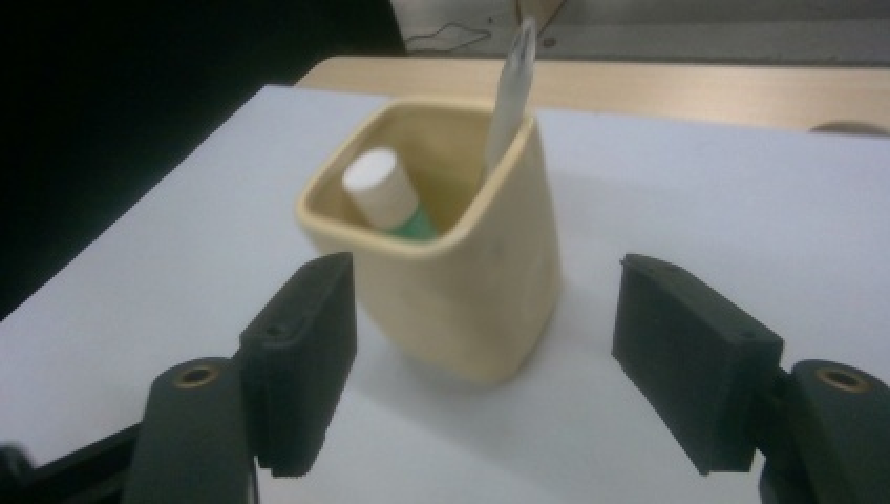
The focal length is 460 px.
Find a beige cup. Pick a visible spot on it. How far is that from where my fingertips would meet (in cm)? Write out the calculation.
Where the fingertips would meet: at (480, 278), depth ≈ 11.2 cm
Beige cup: at (458, 290), depth ≈ 16.2 cm
Forward = object depth - fingertip depth = 16.2 - 11.2 = 5.0 cm
Right of the fingertips ≈ -0.4 cm
Down from the fingertips ≈ 0.7 cm
Distance = sqrt(forward^2 + right^2 + down^2) = sqrt(5.0^2 + (-0.4)^2 + 0.7^2) = 5.1 cm
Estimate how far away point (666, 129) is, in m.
0.310
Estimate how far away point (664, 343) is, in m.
0.084
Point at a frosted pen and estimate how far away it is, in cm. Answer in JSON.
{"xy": [515, 85], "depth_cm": 16.5}
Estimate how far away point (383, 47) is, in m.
1.366
